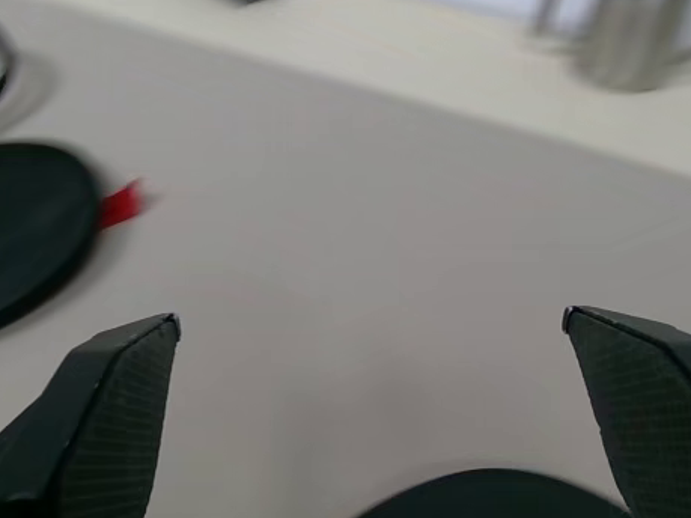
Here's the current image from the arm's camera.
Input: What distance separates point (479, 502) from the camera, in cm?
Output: 18.9 cm
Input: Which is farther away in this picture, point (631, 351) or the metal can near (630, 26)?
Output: the metal can near (630, 26)
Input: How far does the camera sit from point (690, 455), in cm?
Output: 7.1 cm
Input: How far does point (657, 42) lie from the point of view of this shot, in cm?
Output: 46.7 cm
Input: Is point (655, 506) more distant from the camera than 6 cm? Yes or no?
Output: yes
